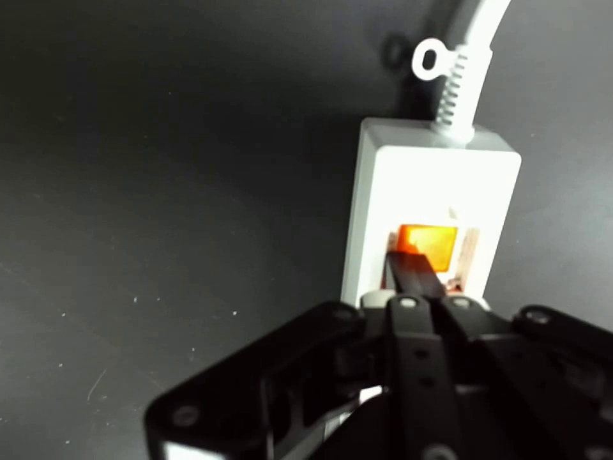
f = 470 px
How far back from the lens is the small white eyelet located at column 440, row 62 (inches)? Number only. 6.5
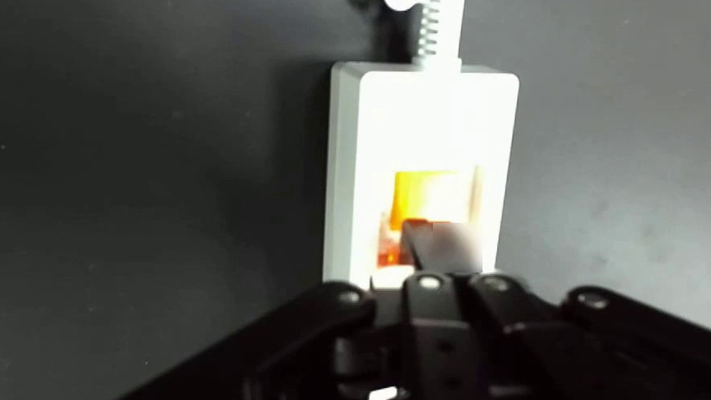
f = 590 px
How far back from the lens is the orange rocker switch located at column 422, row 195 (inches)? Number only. 7.1
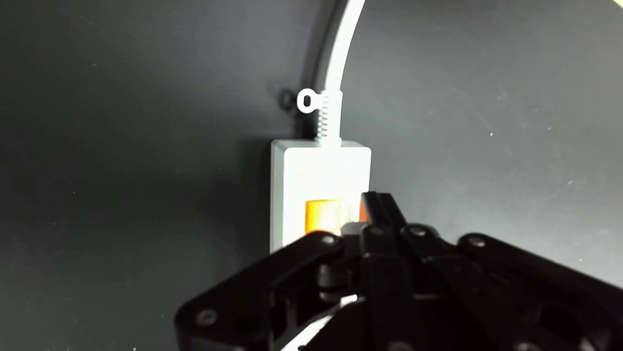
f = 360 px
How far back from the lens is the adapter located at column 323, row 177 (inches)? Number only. 7.6
